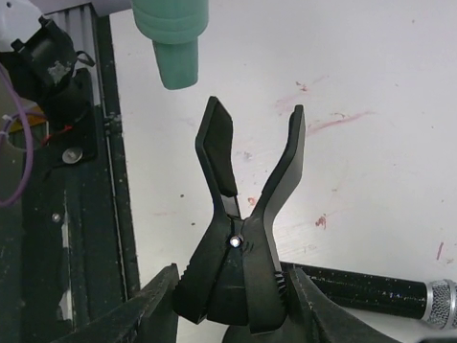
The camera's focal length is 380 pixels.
Operator: Is the mint-green microphone beyond where the jaws end up after a 3.2 cm advance along their pointing direction? (yes/no)
Robot: yes
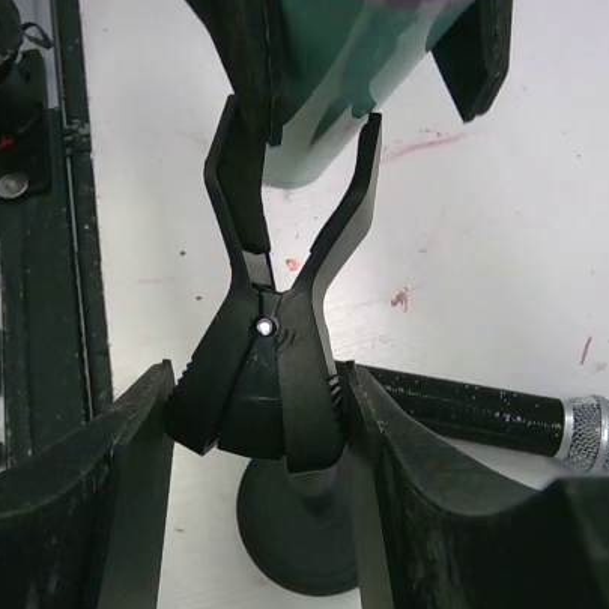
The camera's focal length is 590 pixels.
Operator: Is the microphone beyond where the jaws end up after a 4 cm advance along their pointing direction? (yes/no)
Robot: yes
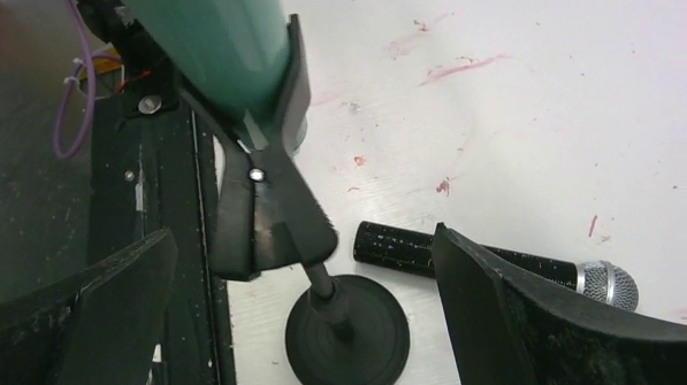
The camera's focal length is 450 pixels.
Operator: Is the microphone beyond where the jaws end up after a 7 cm advance along their pointing direction? (yes/no)
Robot: yes
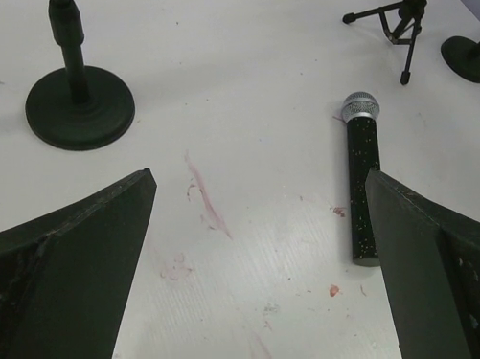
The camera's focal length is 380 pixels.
Operator: Is the microphone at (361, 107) beyond where the jaws end up after a 10 cm advance along their pointing direction? (yes/no)
Robot: yes
